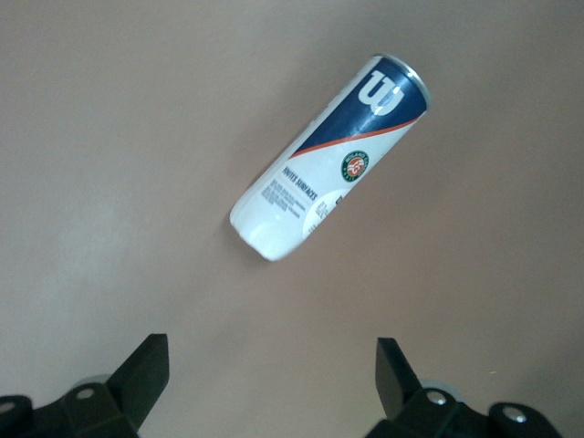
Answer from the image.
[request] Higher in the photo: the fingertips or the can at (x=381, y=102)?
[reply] The can at (x=381, y=102)
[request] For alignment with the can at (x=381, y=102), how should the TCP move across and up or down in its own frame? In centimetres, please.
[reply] 8.6 centimetres to the right and 15.4 centimetres up
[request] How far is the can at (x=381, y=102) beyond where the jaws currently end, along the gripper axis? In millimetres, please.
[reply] Approximately 158 millimetres
